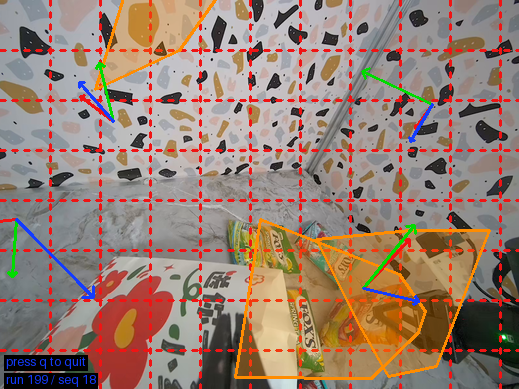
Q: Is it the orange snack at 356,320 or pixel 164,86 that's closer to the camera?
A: the orange snack at 356,320
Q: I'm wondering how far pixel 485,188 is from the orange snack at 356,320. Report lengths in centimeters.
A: ~43.7 cm
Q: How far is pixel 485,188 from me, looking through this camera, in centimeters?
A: ~55.6 cm
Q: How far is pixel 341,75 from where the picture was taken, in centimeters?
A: ~70.8 cm
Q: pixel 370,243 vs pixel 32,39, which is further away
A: pixel 370,243
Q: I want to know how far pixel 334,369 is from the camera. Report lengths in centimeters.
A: ~40.1 cm
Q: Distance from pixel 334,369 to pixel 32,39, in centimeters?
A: ~74.1 cm
